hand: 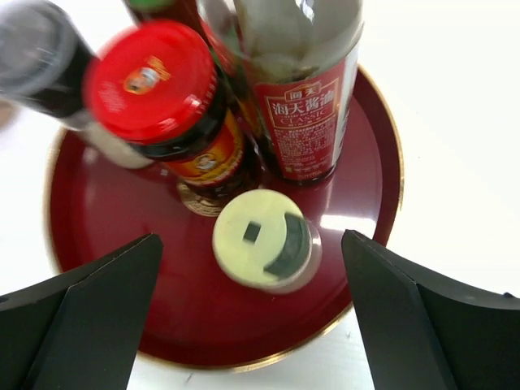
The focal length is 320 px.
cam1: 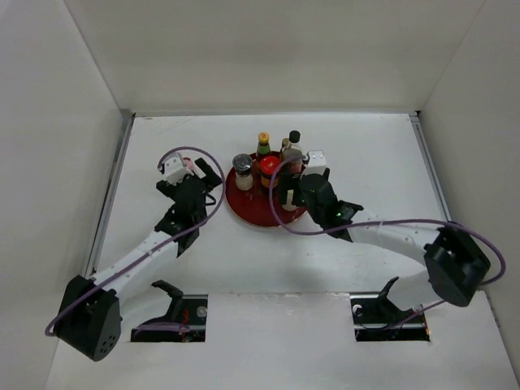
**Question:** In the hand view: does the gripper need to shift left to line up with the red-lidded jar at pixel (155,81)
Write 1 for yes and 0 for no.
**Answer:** 1

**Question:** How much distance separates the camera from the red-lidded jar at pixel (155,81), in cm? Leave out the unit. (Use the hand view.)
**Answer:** 15.3

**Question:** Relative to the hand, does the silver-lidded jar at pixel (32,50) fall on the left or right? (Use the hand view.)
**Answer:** left

